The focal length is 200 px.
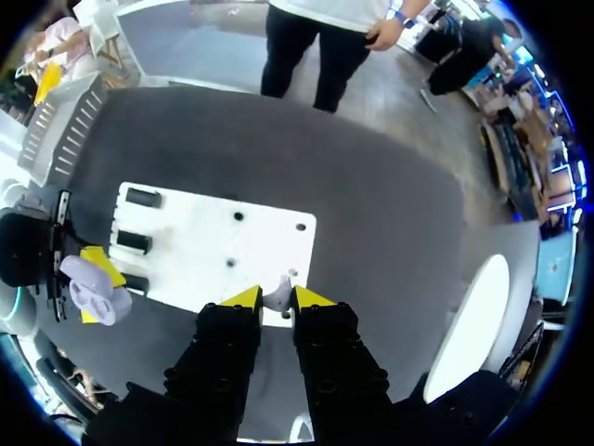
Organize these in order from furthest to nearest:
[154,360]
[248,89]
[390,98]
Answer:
[390,98] > [248,89] > [154,360]

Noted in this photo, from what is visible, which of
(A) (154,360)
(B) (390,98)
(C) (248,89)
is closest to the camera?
(A) (154,360)

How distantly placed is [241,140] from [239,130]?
0.02 m

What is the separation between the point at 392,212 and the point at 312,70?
1.21 meters

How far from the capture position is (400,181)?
28.3 centimetres

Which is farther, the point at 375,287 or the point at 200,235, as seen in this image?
the point at 375,287

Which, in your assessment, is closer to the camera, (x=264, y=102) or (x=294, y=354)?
(x=294, y=354)

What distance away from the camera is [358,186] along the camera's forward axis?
272 millimetres

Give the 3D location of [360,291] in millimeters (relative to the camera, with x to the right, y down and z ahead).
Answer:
(107, 107, 256)

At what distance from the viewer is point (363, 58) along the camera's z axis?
0.46 meters

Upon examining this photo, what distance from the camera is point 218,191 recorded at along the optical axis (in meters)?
0.24

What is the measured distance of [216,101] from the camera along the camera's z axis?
0.26 metres

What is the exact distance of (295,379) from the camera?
9.03 inches

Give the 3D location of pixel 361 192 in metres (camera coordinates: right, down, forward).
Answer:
(0.110, -0.036, 0.271)

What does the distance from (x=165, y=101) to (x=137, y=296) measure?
0.31 m

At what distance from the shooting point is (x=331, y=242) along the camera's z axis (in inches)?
10.14

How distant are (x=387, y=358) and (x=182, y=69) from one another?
1.73 meters

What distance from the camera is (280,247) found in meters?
0.24

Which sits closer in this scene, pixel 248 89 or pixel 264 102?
pixel 264 102

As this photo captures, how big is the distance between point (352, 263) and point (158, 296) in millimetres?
276

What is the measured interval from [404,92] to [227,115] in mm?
1697

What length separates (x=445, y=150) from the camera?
1.19 meters

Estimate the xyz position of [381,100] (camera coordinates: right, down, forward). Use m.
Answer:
(0.698, -0.852, 1.128)
